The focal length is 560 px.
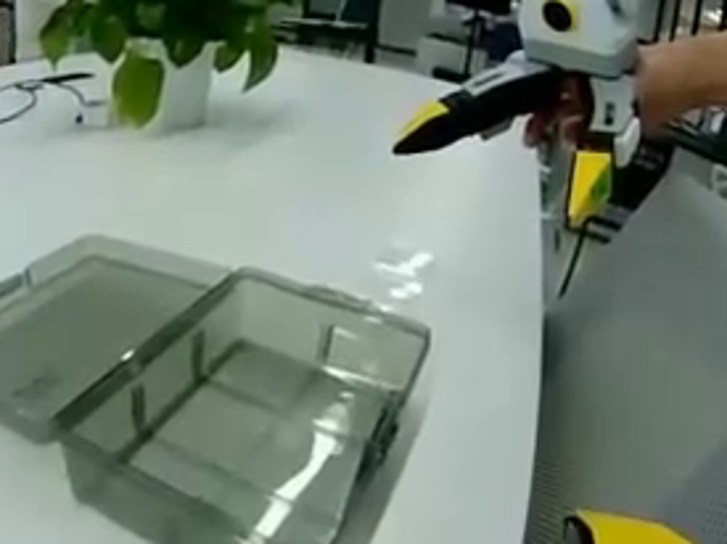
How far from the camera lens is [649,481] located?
241mm

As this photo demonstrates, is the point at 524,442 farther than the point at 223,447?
Yes

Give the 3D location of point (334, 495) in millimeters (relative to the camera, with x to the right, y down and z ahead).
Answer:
(-10, 102, 241)

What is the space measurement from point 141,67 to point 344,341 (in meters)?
0.489

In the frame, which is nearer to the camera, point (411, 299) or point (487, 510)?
point (487, 510)

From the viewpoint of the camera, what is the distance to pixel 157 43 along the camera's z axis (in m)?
0.620

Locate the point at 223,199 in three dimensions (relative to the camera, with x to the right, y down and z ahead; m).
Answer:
(-0.134, -0.071, 0.524)

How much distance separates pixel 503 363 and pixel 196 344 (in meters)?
0.206

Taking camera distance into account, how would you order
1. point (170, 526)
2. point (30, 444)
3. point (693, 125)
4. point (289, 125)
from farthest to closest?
point (693, 125)
point (289, 125)
point (30, 444)
point (170, 526)

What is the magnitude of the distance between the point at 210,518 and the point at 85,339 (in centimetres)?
13.9

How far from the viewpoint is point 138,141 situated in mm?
645

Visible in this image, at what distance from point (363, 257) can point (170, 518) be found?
1.029 feet

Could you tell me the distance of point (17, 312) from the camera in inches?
10.53

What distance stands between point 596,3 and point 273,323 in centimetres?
28.4

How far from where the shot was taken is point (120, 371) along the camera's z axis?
8.74 inches

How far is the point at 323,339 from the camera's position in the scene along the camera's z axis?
1.031 ft

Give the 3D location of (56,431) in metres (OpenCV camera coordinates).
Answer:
(-0.114, 0.061, 0.181)

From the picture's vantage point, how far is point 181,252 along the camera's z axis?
1.365ft

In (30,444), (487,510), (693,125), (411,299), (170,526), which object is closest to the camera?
(170,526)

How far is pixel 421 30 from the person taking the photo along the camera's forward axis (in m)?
5.076

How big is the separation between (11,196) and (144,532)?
39.2cm

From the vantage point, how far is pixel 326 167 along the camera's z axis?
0.673 metres

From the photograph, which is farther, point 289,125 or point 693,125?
point 693,125
